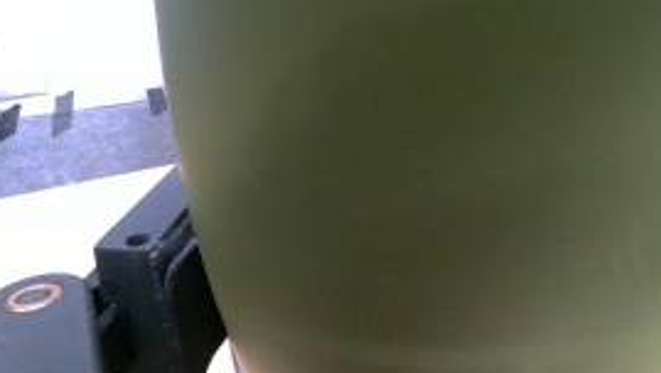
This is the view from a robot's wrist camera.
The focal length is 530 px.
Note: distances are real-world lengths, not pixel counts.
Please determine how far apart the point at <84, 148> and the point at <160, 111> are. ~0.8 ft
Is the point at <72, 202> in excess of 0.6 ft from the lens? Yes
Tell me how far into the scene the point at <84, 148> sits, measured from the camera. ~4.8 ft
